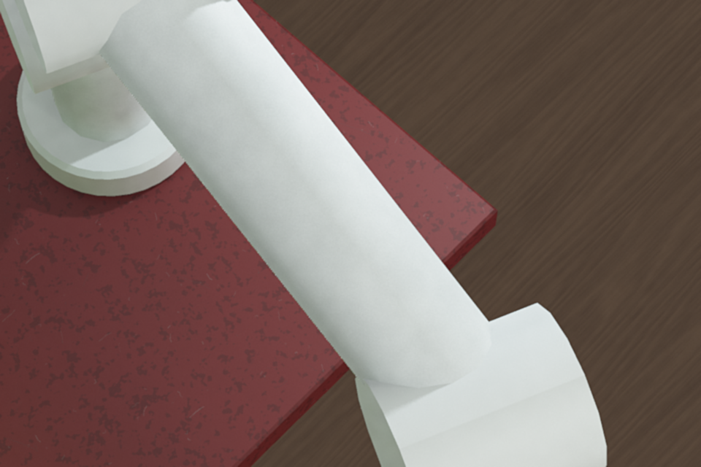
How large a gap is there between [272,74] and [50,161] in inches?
15.58

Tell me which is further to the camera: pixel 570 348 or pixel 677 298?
pixel 677 298

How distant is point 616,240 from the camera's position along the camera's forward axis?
2.50 metres

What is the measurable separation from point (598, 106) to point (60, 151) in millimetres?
1176

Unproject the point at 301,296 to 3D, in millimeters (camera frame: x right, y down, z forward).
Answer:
(-25, 32, 1147)

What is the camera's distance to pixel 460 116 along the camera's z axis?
2556 millimetres

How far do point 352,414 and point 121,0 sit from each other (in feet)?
4.44

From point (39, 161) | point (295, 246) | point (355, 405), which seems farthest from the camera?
point (355, 405)

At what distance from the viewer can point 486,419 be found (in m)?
1.13

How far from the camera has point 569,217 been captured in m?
2.51

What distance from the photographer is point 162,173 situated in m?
1.50

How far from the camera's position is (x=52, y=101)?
150.3 centimetres

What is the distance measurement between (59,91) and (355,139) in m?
0.21

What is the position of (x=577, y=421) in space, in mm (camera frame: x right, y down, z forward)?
(116, 95, 1138)

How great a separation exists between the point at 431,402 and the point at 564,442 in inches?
2.84

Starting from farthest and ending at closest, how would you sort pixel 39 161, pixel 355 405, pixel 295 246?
pixel 355 405, pixel 39 161, pixel 295 246

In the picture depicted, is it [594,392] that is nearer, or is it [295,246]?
[295,246]

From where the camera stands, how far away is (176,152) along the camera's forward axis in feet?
4.91

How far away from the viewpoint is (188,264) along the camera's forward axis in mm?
1494

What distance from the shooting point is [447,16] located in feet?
8.55

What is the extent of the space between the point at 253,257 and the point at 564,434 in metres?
0.41

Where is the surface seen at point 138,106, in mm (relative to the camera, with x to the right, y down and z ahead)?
(-139, -83, 1465)
